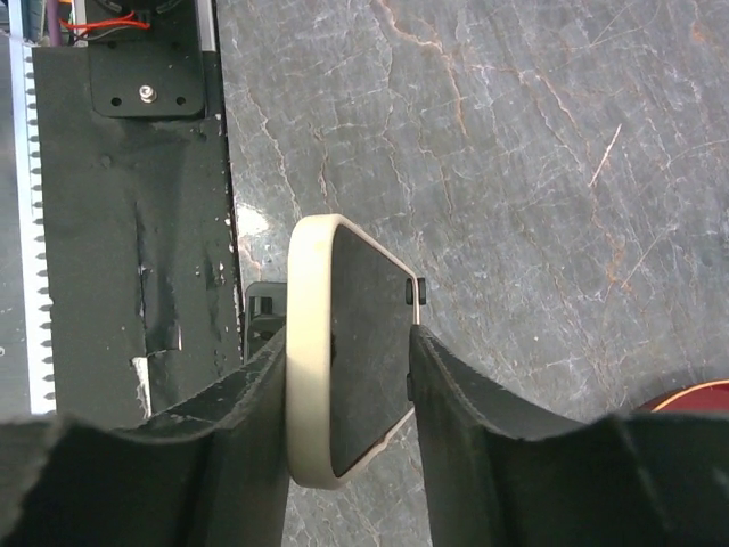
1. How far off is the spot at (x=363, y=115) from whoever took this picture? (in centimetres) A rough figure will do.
34 cm.
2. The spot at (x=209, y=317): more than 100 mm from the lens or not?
Yes.
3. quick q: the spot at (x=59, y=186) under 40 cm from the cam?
Yes.
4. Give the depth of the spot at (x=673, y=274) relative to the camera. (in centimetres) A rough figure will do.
38 cm.
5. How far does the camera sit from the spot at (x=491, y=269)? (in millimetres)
346 mm.
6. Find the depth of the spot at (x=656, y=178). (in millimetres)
390 mm.
